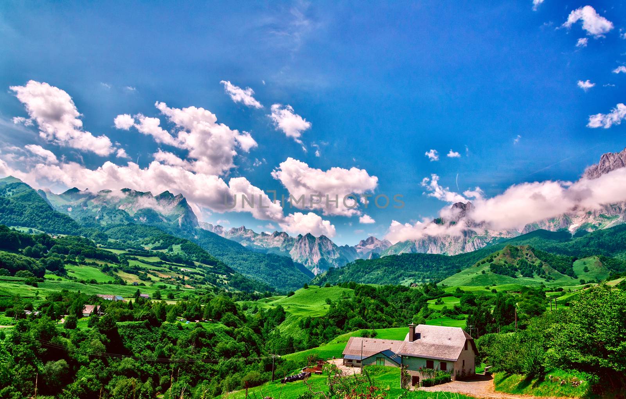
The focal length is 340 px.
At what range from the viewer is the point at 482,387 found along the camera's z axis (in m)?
42.0

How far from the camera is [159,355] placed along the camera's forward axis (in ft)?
255

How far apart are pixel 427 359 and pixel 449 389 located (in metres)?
14.8

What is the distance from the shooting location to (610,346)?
68.7 ft

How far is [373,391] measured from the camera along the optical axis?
339 inches

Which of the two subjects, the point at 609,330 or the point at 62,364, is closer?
the point at 609,330

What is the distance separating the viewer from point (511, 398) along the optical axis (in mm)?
31250

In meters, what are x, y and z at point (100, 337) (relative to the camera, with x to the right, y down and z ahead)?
(-44.94, 29.24, 71.25)

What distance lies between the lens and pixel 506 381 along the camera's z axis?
127 feet

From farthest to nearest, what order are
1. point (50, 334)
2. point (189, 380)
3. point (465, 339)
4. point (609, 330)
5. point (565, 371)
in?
1. point (189, 380)
2. point (50, 334)
3. point (465, 339)
4. point (565, 371)
5. point (609, 330)

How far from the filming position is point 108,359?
6738 centimetres

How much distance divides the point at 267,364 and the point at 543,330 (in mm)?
55484

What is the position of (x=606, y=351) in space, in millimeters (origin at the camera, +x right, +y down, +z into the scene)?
(18802, 9733, 21578)

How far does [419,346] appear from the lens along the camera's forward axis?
5416 cm

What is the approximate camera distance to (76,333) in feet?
225

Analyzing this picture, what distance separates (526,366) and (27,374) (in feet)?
221

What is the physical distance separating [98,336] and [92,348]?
5.05 meters

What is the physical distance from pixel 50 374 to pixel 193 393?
76.8 feet

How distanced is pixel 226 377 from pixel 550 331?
209 feet

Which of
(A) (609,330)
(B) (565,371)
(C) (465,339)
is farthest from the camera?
(C) (465,339)

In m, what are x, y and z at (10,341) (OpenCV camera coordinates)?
(-50.32, 23.65, 56.03)

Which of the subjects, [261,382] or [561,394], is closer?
[561,394]

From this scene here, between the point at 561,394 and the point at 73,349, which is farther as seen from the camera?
the point at 73,349
